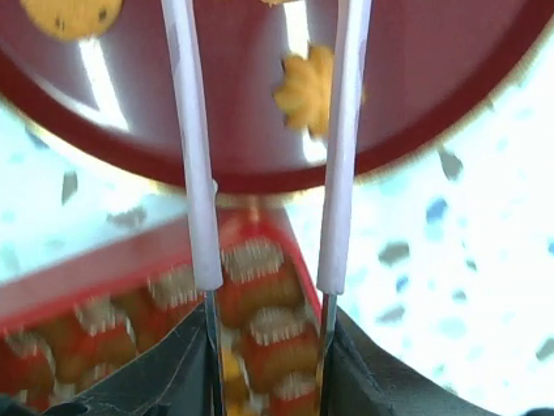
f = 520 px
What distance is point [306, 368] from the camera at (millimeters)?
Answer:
261 millimeters.
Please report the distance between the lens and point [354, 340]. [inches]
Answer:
4.4 inches.
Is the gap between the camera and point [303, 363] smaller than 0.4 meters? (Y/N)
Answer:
Y.
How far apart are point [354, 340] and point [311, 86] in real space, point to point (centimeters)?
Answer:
15.6 centimeters.
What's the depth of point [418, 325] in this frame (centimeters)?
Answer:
30.7 centimeters.
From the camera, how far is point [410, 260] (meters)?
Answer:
0.292 meters.
